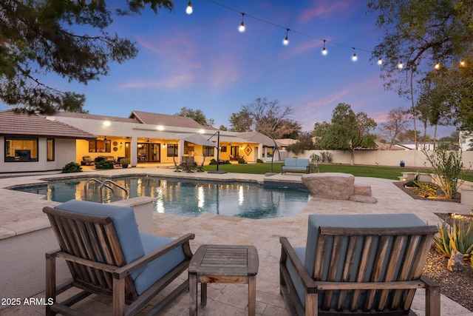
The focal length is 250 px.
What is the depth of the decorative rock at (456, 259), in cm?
293.2
